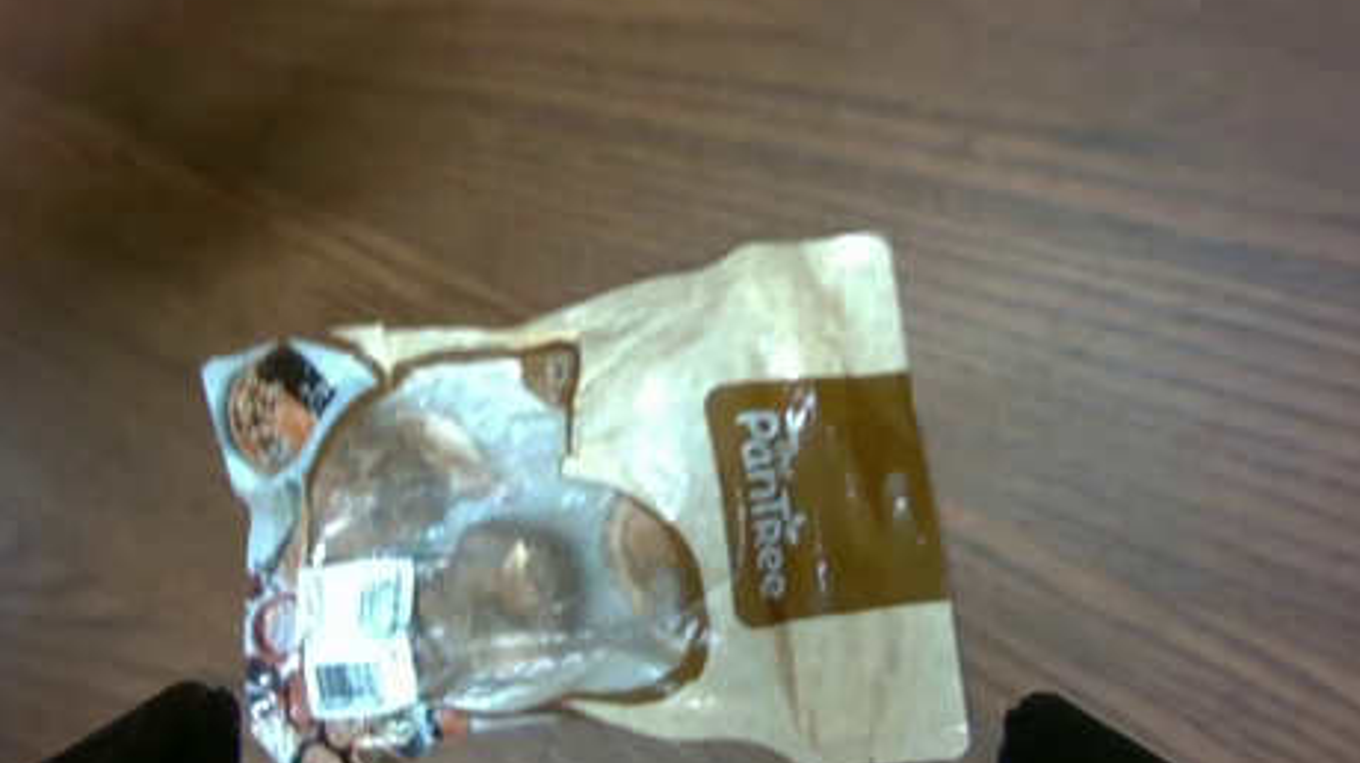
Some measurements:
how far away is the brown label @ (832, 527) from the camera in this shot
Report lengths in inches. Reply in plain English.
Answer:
The range from the camera to the brown label @ (832, 527) is 11.2 in.
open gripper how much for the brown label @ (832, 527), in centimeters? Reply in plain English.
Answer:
For the brown label @ (832, 527), the width is 6.0 cm.
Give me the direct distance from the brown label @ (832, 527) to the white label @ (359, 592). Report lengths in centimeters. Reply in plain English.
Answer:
The distance from the brown label @ (832, 527) to the white label @ (359, 592) is 14.8 cm.
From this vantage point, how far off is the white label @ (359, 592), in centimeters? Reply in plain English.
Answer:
The white label @ (359, 592) has a depth from the camera of 30.1 cm.
